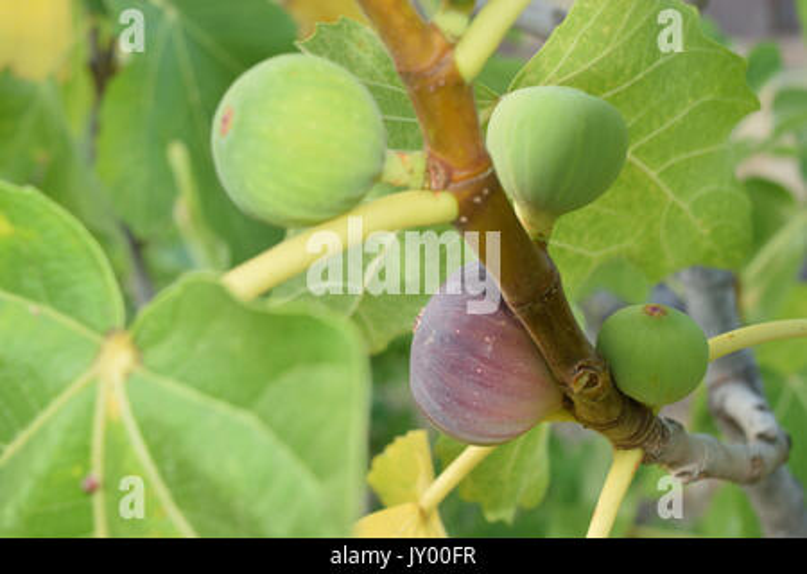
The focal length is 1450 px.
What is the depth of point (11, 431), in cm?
37.4
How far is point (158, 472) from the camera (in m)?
0.362
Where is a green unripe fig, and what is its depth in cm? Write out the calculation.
Pixel: (298, 140)
Opposite edges: (214, 151), (384, 130)
Apparent size = √((384 − 214)² + (151 − 130)²) = 171 px
True size ≈ 4.3 cm
Depth = focal length × true size ÷ apparent size = 1450 × 4.3 ÷ 171 = 36.5 cm
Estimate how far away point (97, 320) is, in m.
0.373
